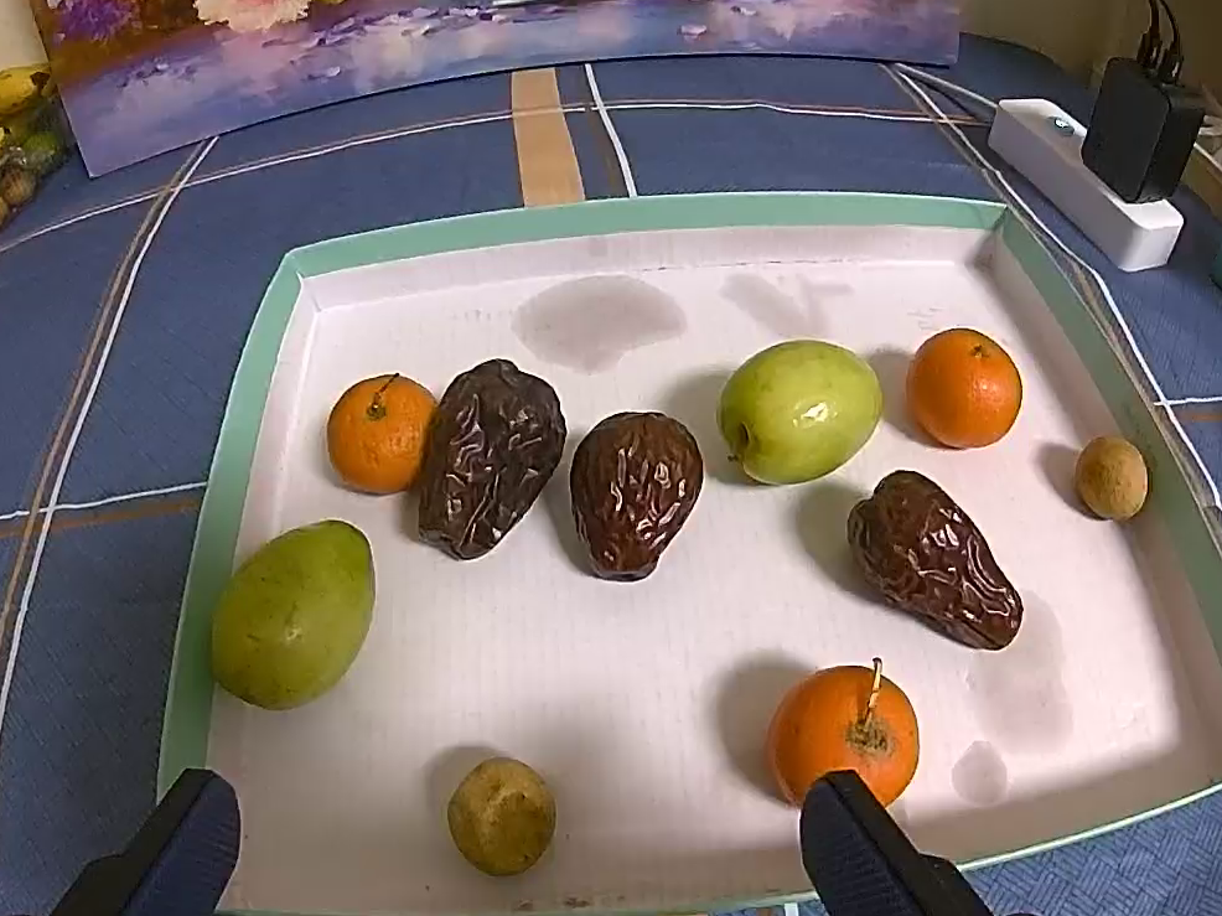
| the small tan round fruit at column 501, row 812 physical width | 1.0 in |
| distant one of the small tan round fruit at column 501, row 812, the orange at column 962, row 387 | the orange |
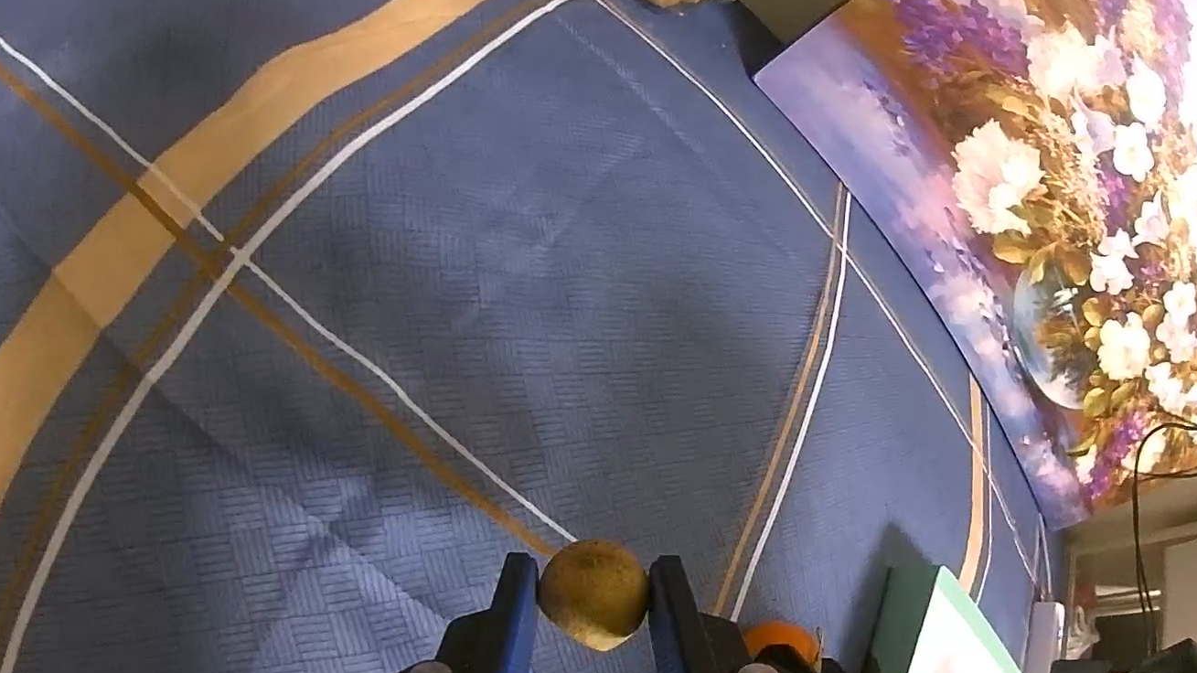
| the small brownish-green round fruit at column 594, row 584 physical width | 0.9 in |
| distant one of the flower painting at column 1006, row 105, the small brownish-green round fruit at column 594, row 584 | the flower painting |
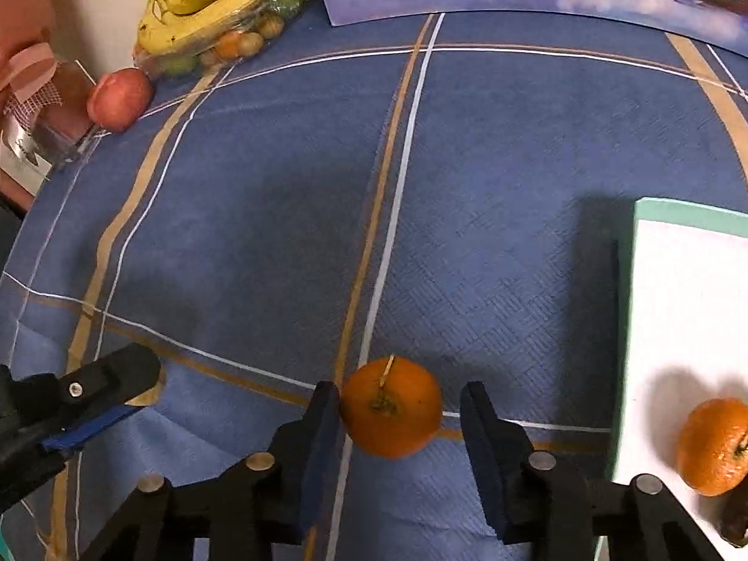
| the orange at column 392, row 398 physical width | 1.4 in |
